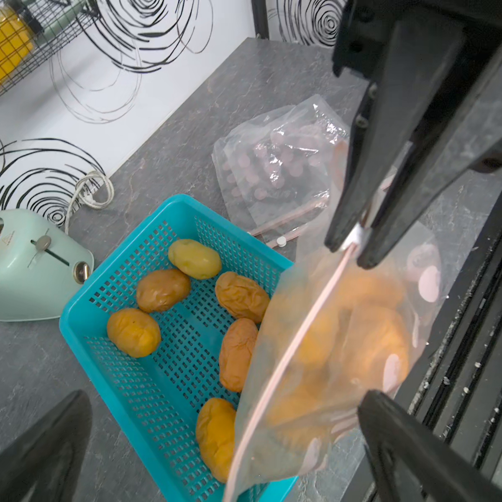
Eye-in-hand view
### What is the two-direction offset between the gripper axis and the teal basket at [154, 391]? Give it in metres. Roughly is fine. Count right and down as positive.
-0.10, 0.26

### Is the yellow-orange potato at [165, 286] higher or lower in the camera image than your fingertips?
higher

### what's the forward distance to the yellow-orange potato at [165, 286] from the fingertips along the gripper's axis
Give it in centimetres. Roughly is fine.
31

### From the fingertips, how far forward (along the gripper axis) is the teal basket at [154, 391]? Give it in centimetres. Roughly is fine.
21

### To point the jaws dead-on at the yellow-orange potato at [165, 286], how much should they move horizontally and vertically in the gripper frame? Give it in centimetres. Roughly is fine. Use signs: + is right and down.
-9, 15

